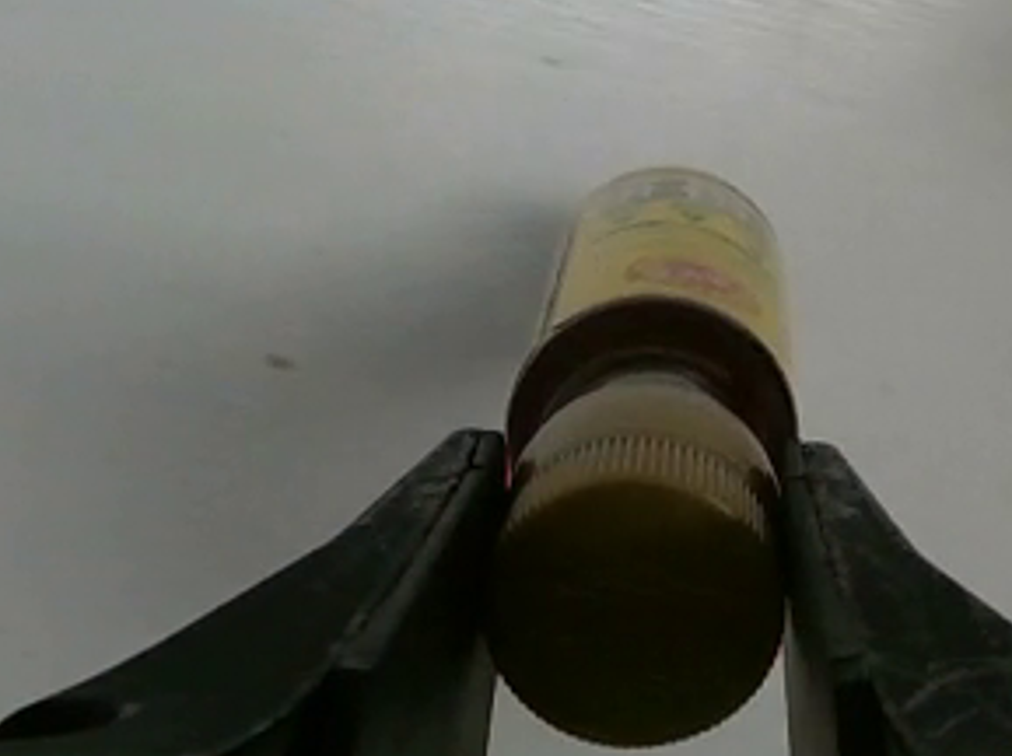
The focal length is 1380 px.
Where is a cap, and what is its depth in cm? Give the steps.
Position in the image: (632, 575)
Edge pixels: (635, 376), (635, 743)
Size in pixels = 743 - 376 = 367 px
Physical size ≈ 3.6 cm
Depth = focal length · physical size / size in pixels = 1380 · 3.6 / 367 = 13.5 cm
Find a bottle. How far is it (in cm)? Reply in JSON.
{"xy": [646, 428], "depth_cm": 13.3}
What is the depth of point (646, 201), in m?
0.220
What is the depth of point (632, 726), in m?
0.132
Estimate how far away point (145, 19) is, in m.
0.326
